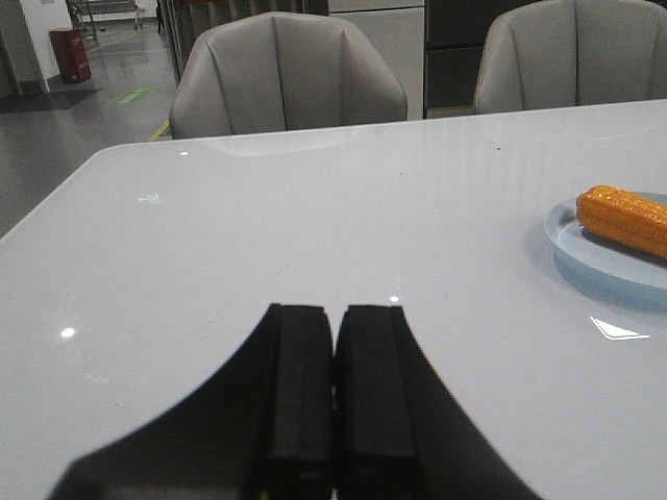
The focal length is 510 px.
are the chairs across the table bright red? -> No, the chairs across the table are grey-beige.
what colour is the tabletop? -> white
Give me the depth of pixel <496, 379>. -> 33.9 centimeters
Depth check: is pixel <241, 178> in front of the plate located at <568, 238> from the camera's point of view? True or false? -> false
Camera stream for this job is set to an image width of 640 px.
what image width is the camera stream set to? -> The camera stream is set to an image width of 640 px.
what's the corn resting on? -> a pale plate
